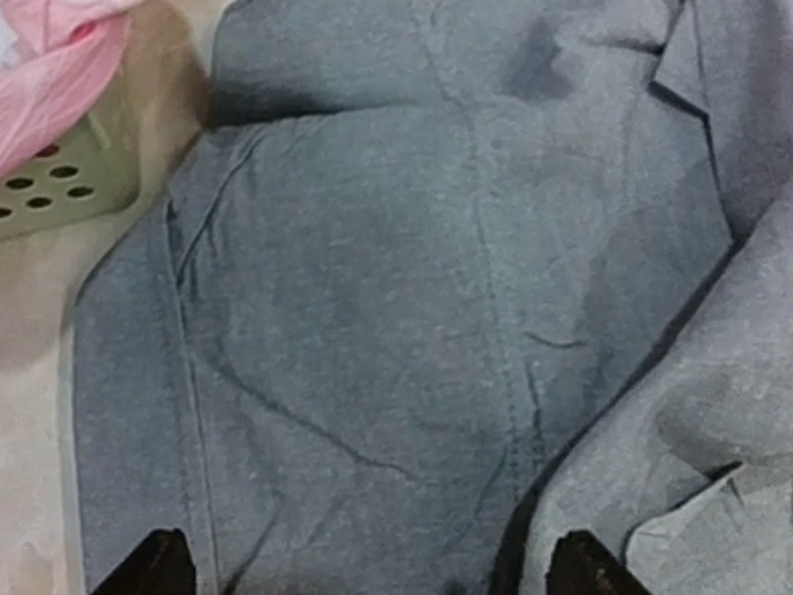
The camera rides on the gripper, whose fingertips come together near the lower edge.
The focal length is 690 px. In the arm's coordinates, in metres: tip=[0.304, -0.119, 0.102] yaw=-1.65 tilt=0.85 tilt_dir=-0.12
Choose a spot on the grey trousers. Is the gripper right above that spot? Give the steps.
Grey trousers: pixel (475, 249)
Going straight down, the gripper lands at: (356, 539)
Error right in the image ≈ 0.033 m
Error up in the image ≈ 0.080 m
Image right, in the arm's axes = (cos(yaw), sin(yaw)) = (cos(-1.65), sin(-1.65)) = (-0.079, -0.997)
Image up, in the arm's axes = (-sin(yaw), cos(yaw)) = (0.997, -0.079)
Move = error right × image right + error up × image up = 0.033 × (-0.079, -0.997) + 0.080 × (0.997, -0.079) = (0.077, -0.039) m
New position = tip + move = (0.304, -0.119) + (0.077, -0.039) = (0.381, -0.158) m
Length of the move = √(0.077² + (-0.039)²) = 0.086 m
Lined up (within 0.02 m)? 0.086 ≥ 0.02, so no
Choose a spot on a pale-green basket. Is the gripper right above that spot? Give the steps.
Pale-green basket: pixel (33, 196)
Going straight down, the gripper lands at: (356, 539)
Error right in the image ≈ -0.101 m
Error up in the image ≈ 0.094 m
Image right, in the arm's axes = (cos(yaw), sin(yaw)) = (cos(-1.65), sin(-1.65)) = (-0.079, -0.997)
Image up, in the arm's axes = (-sin(yaw), cos(yaw)) = (0.997, -0.079)
Move = error right × image right + error up × image up = -0.101 × (-0.079, -0.997) + 0.094 × (0.997, -0.079) = (0.102, 0.093) m
New position = tip + move = (0.304, -0.119) + (0.102, 0.093) = (0.406, -0.026) m
Length of the move = √(0.102² + 0.093²) = 0.138 m
Lined up (within 0.02 m)? 0.138 ≥ 0.02, so no
